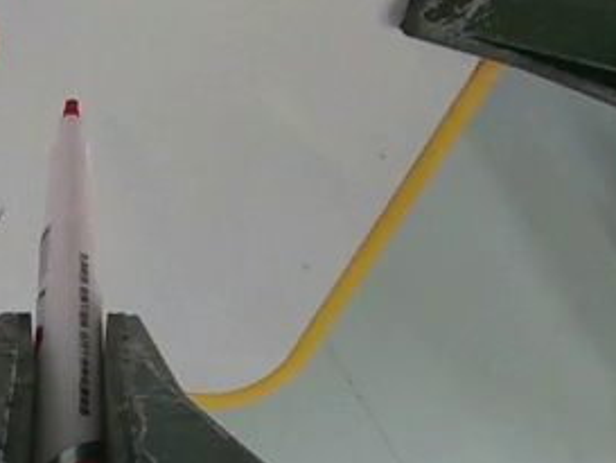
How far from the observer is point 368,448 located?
357 millimetres

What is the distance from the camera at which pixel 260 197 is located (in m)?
0.244

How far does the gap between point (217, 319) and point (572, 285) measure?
200 millimetres

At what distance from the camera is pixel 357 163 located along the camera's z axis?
0.814 feet

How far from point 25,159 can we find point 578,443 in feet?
0.916

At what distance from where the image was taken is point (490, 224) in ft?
1.319

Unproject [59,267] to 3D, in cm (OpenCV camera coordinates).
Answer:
(-3.8, 0.6, 14.5)

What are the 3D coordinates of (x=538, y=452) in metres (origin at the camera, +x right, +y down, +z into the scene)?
(0.085, 0.085, 0.401)

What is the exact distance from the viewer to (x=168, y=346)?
268mm

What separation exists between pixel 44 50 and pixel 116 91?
20 millimetres

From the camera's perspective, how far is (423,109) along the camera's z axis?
0.802ft

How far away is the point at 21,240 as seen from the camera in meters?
0.227

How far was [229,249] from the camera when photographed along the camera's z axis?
252mm

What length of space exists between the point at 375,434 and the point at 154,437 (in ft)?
0.897

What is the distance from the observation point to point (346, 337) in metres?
0.357

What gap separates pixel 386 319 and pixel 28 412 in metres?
0.276

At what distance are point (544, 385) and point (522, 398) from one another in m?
0.013

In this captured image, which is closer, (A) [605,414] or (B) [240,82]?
(B) [240,82]

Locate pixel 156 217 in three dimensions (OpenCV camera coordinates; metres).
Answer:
(-0.037, -0.003, 0.237)
